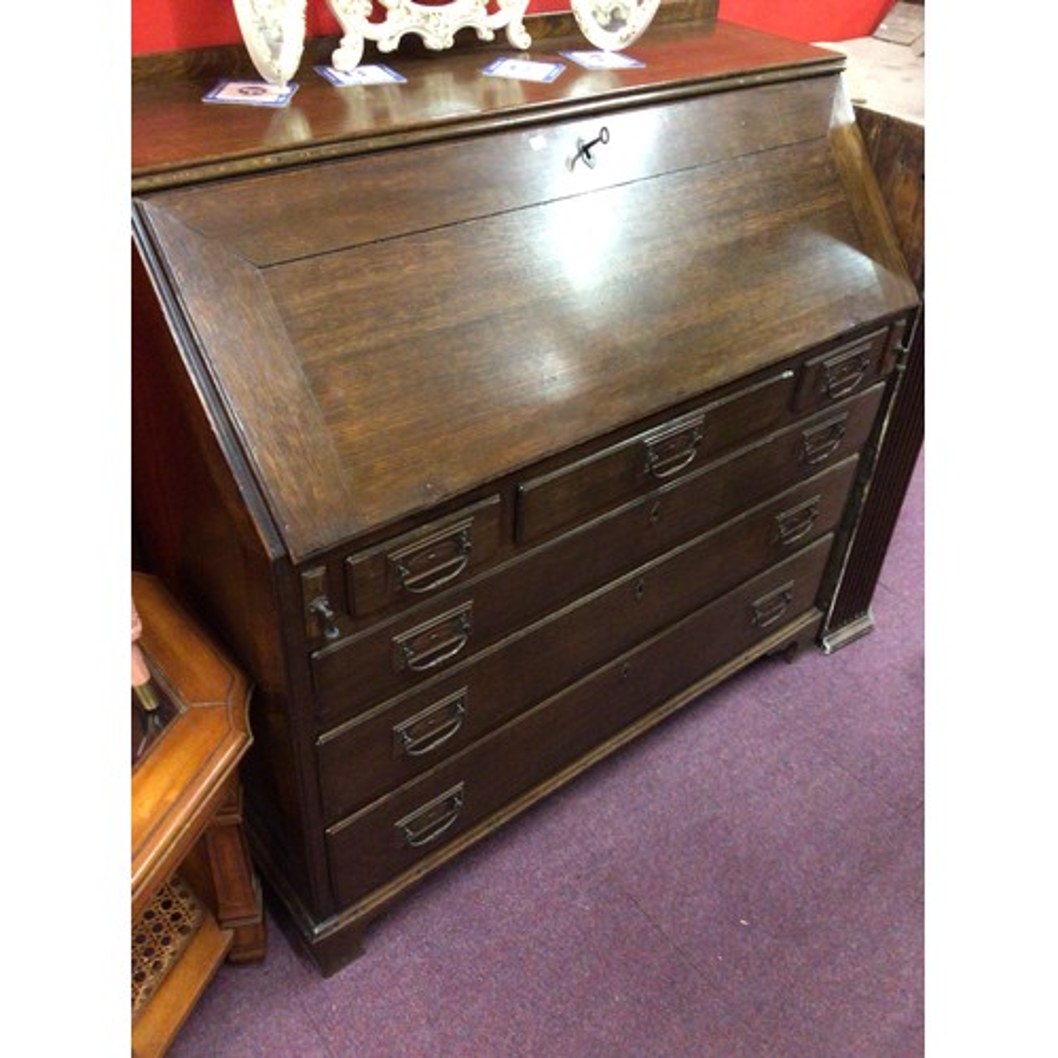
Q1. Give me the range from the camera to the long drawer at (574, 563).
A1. 1958 mm

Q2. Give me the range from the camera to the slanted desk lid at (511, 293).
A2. 1816 mm

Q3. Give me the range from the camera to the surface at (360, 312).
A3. 1714 mm

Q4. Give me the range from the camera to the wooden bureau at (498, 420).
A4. 1766 mm

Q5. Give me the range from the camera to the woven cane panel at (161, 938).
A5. 2033 mm

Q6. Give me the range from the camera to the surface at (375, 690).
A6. 1827 mm

